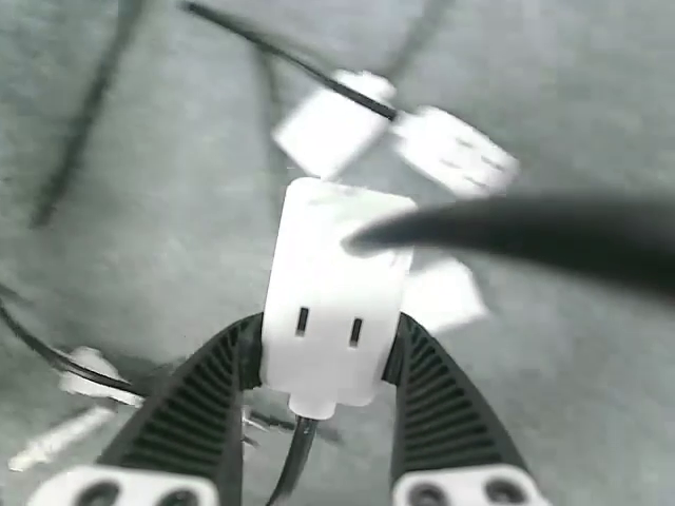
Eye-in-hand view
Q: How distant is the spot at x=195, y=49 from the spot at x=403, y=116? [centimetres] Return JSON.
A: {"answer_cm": 11.6}
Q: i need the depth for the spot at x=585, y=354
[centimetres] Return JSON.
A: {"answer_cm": 28.1}
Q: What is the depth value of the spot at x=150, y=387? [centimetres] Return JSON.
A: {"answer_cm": 27.9}
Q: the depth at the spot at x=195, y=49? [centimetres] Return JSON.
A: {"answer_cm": 25.4}
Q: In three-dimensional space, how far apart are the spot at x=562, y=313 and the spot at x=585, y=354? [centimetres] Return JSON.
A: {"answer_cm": 2.9}
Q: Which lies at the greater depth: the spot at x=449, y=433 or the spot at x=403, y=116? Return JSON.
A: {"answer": "spot at x=403, y=116"}
